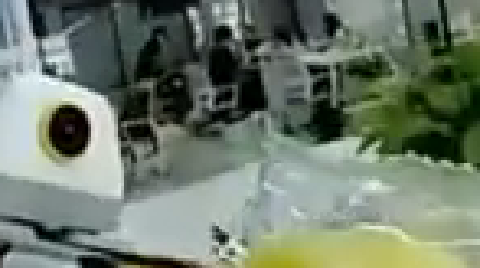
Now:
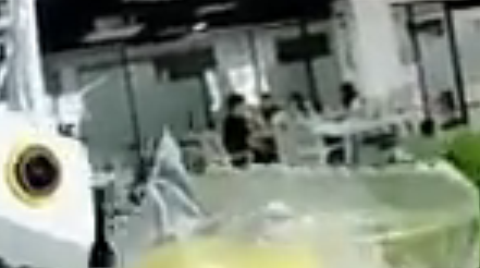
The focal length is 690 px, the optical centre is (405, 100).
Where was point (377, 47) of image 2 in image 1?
out of view
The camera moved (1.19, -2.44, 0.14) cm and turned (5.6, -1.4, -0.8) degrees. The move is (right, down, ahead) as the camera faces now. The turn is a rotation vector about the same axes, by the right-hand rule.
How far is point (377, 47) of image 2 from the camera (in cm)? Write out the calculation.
Match in image 1: out of view, so can't triangulate
Depth by eye ≈ 553.5 cm
